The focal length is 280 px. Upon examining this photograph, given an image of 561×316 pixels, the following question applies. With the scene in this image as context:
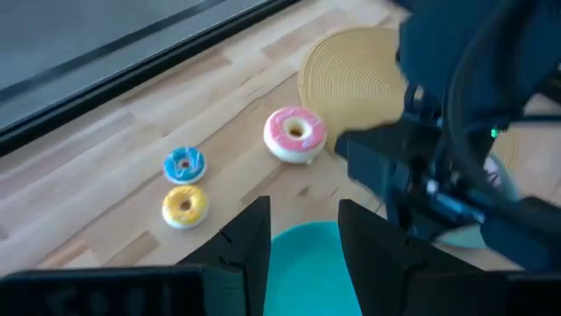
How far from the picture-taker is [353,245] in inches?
3.60

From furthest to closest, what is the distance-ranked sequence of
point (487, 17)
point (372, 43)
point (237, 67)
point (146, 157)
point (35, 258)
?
1. point (372, 43)
2. point (237, 67)
3. point (146, 157)
4. point (35, 258)
5. point (487, 17)

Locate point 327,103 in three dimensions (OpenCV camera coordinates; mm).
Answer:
(77, -100, 490)

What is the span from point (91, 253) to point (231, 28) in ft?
1.442

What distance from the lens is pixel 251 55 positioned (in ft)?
1.702

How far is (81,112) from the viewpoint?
408 mm

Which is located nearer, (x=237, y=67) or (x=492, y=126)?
(x=492, y=126)

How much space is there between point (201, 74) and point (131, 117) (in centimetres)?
13.2

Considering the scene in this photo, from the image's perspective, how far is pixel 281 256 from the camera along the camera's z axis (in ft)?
1.128

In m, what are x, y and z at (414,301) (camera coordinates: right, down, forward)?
(0.028, 0.030, 0.060)

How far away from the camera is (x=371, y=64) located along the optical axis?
569 mm

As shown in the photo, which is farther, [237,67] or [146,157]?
[237,67]

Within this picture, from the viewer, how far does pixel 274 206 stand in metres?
0.386

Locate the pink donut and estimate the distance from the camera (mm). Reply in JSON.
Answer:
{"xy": [295, 135], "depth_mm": 412}

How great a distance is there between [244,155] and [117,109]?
20.5cm

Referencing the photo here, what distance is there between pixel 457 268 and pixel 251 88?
0.453m

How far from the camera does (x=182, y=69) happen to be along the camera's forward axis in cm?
47.6

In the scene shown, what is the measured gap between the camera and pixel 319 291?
34.0 centimetres
